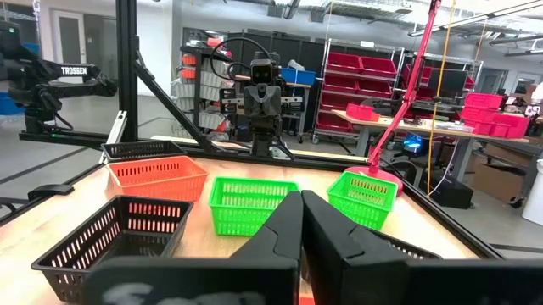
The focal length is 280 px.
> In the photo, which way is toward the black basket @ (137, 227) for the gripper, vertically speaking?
Down
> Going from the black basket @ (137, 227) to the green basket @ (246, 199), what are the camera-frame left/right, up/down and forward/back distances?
Right: 14.5 cm, then up: 2.3 cm, then forward: 10.5 cm
